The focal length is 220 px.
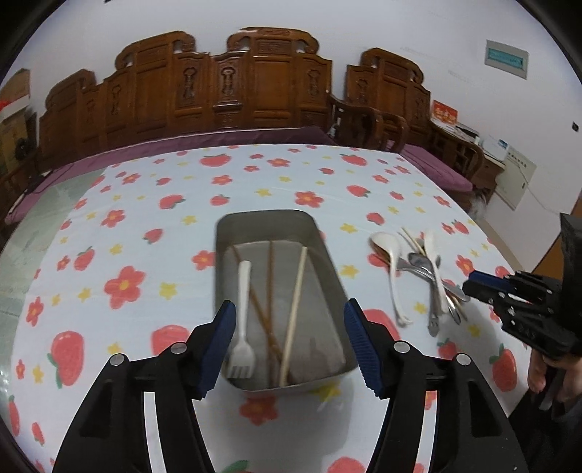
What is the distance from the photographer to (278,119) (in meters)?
1.110

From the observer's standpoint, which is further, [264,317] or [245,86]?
[245,86]

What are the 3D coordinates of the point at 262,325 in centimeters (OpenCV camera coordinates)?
(-3.0, 8.3, 22.7)

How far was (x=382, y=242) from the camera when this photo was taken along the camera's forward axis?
12.32 inches

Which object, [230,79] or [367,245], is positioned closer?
[367,245]

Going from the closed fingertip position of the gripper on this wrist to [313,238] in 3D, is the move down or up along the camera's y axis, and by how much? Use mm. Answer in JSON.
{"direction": "up", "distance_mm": 46}

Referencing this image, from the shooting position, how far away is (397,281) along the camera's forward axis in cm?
28.8

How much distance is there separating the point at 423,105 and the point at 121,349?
74.91 inches

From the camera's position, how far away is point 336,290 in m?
0.224

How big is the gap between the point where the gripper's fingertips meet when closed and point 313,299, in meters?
0.133

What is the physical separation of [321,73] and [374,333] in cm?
140.0

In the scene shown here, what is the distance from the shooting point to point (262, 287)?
0.261 metres

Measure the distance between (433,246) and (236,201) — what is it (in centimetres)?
34.9

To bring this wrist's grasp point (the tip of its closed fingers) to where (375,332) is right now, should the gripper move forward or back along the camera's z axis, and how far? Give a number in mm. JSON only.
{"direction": "back", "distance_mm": 44}

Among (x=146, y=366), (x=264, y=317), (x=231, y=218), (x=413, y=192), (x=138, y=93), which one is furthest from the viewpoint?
(x=138, y=93)

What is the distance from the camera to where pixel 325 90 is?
1067 mm

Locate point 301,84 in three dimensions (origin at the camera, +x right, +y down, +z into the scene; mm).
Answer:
(61, -925, 1026)

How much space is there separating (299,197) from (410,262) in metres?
0.231

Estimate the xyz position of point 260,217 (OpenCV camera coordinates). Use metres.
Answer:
(-0.038, -0.039, 0.287)

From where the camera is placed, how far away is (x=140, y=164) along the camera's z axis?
501mm

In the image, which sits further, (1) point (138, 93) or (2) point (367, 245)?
(1) point (138, 93)

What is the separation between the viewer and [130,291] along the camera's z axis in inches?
9.19

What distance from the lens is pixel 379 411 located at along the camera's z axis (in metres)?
0.165

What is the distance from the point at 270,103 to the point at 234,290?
1.169 meters

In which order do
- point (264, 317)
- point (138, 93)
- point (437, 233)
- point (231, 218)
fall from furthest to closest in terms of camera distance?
point (138, 93), point (437, 233), point (231, 218), point (264, 317)

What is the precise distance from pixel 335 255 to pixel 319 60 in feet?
4.180

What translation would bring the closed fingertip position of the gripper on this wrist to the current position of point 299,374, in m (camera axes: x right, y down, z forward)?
(0.009, 0.089, 0.062)
